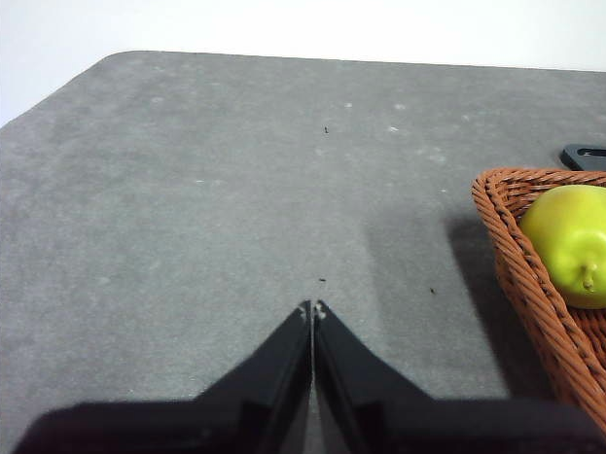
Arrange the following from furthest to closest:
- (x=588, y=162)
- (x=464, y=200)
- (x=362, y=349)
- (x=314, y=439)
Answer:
(x=588, y=162), (x=464, y=200), (x=314, y=439), (x=362, y=349)

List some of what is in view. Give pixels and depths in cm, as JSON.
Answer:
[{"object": "green fruit", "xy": [576, 243], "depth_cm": 22.5}]

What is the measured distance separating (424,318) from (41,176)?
344 millimetres

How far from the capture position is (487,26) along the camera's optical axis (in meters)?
0.688

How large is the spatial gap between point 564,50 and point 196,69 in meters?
0.584

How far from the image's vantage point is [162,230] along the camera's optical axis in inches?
13.26

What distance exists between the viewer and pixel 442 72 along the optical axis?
688 millimetres

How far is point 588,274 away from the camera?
0.219 metres

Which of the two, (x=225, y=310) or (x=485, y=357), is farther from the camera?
(x=225, y=310)

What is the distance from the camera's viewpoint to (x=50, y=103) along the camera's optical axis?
1.749 ft

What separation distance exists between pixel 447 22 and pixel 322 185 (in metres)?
0.450

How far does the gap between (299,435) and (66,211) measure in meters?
0.318

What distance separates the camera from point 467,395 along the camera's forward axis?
0.231 metres

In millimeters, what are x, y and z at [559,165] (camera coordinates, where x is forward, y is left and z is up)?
(448, -262, 63)

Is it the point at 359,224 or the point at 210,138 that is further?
the point at 210,138

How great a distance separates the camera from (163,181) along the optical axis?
15.56 inches

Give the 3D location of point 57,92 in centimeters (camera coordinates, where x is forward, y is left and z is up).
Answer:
(56.2, 30.6, 16.8)

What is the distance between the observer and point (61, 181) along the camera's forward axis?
0.390 m
